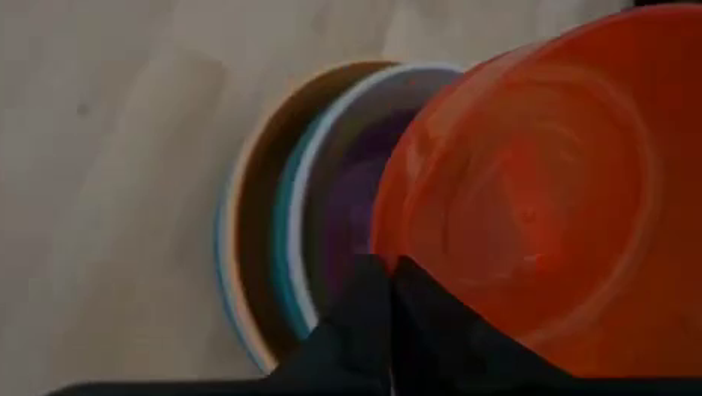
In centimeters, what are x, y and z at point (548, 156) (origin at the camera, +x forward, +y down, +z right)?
(15.2, -1.3, 6.2)

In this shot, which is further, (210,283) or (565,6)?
(565,6)

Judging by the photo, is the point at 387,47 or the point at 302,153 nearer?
the point at 302,153

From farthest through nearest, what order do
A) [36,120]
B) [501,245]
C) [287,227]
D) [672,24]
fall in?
[36,120] > [287,227] > [501,245] > [672,24]

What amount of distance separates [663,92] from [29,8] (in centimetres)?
28.1

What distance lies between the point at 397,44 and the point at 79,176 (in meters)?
0.223

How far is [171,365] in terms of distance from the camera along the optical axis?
0.243 metres

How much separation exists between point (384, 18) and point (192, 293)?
0.742 feet

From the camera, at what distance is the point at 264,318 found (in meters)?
0.187

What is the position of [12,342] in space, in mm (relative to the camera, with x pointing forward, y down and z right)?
(215, 64, -151)

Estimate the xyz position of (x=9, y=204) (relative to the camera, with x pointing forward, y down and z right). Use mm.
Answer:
(224, 3, -159)

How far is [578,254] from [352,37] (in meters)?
0.225

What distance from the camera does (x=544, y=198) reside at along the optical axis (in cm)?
15.6

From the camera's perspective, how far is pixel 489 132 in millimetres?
143

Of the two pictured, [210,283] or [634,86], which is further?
[210,283]

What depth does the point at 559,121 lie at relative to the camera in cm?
14.8

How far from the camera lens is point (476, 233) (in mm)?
151

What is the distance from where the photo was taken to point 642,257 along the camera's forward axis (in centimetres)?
16.1

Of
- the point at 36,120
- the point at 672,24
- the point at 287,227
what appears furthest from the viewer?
the point at 36,120

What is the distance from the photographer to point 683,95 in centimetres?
14.1

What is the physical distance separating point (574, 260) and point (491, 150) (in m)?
0.050

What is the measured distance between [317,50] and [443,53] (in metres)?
0.104

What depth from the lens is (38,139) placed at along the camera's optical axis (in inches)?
9.22
